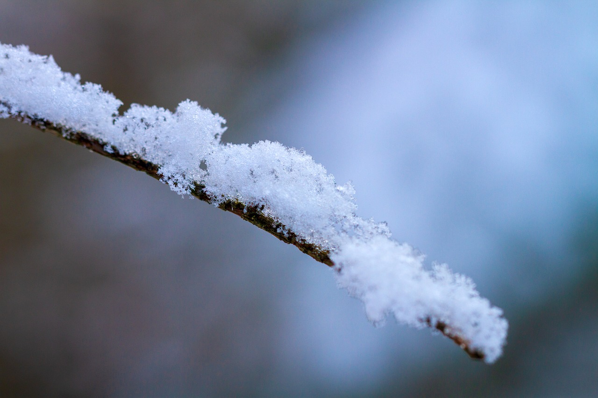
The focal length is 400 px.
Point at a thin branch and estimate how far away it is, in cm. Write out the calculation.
Pixel: (230, 205)
Edge pixels: (0, 101), (480, 352)
Size in the image = √((480 - 0)² + (352 - 101)²) = 542 px
Real size ≈ 11.0 cm
Depth = focal length · real size / size in the image = 400 · 11.0 / 542 = 8.1 cm
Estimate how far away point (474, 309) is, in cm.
6.7
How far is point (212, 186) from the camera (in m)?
0.082
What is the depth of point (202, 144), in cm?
8.8
